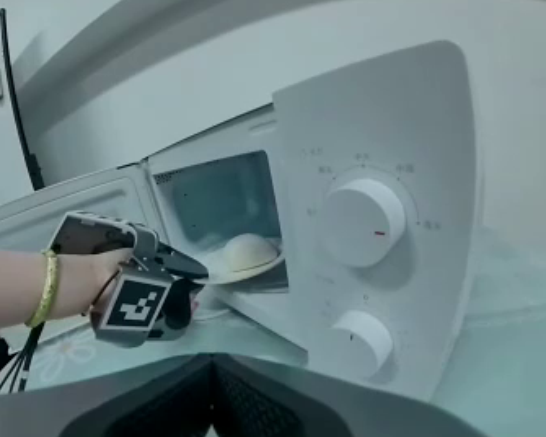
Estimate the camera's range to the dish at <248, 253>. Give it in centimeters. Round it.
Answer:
36 cm.
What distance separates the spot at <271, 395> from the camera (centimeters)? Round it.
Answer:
7 cm.
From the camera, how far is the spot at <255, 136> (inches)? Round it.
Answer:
8 in.
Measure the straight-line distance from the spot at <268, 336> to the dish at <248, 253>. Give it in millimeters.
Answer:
121 mm.
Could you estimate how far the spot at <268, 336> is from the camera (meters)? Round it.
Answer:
0.31 m.
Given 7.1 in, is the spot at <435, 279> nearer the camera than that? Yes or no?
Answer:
Yes.
